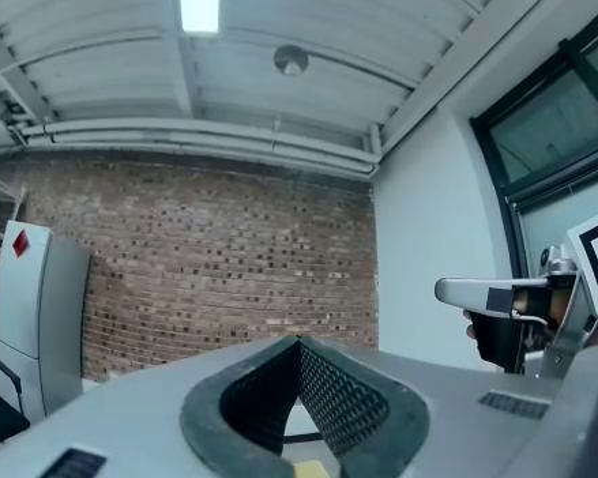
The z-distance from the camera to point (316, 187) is 1.946 m.
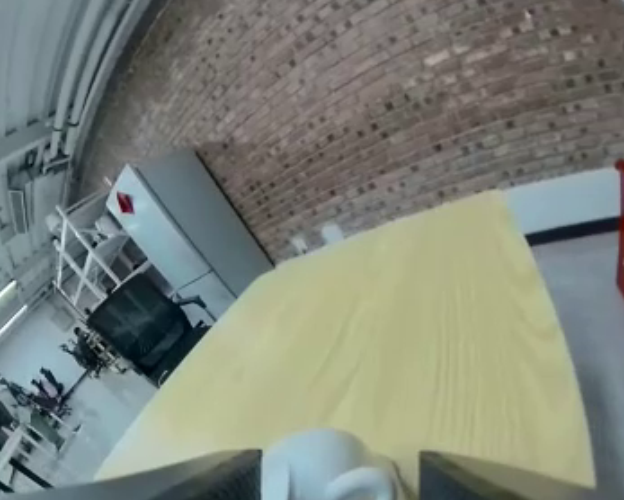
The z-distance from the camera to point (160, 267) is 1.831 m.
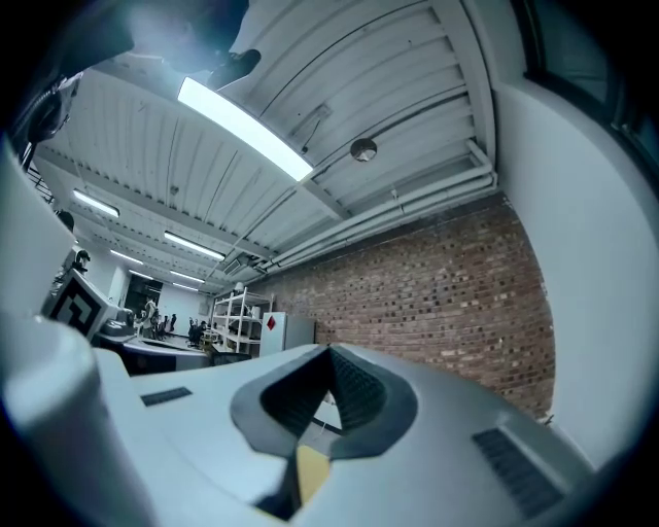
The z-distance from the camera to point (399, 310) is 1.456 m.
